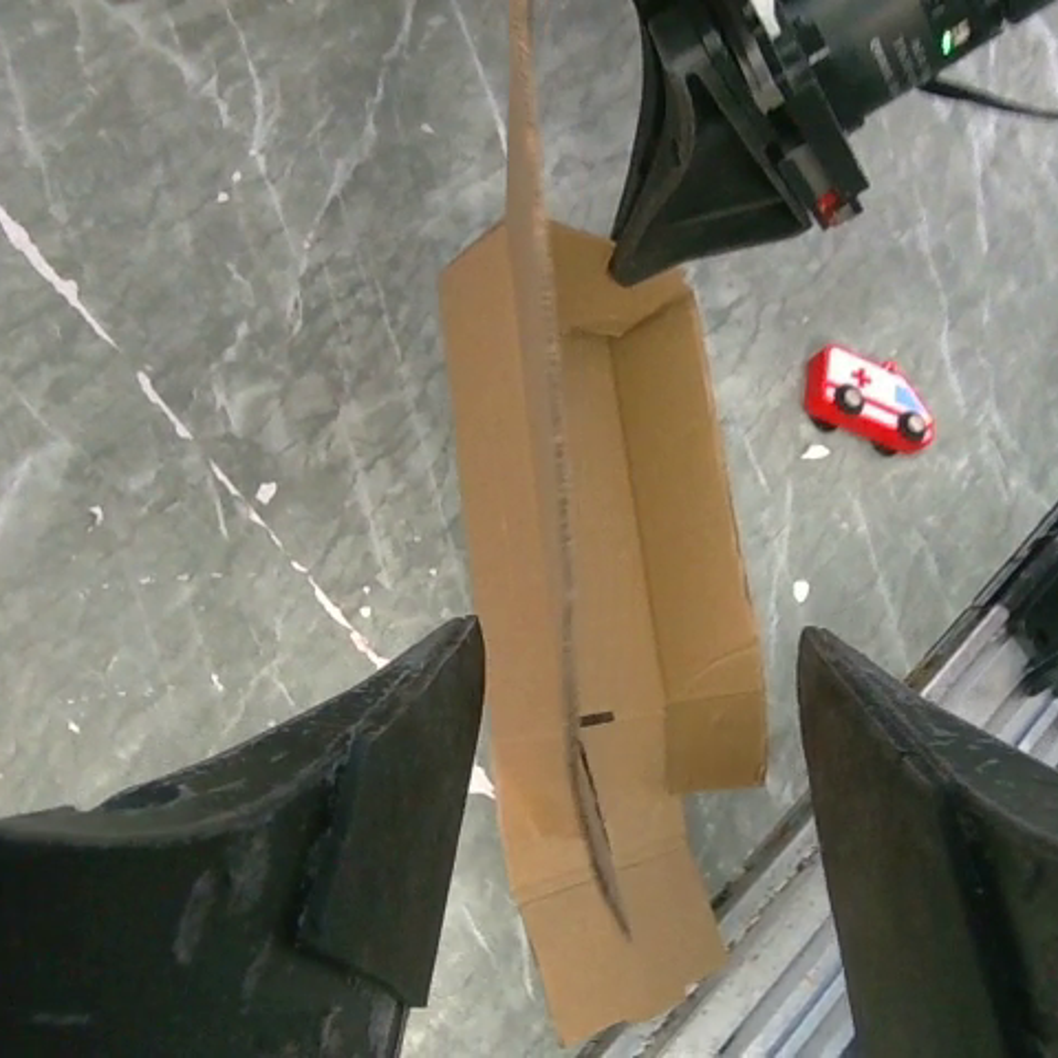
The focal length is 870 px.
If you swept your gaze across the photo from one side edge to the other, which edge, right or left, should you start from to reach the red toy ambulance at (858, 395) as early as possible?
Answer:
Right.
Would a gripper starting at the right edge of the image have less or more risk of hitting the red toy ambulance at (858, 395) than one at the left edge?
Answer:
More.
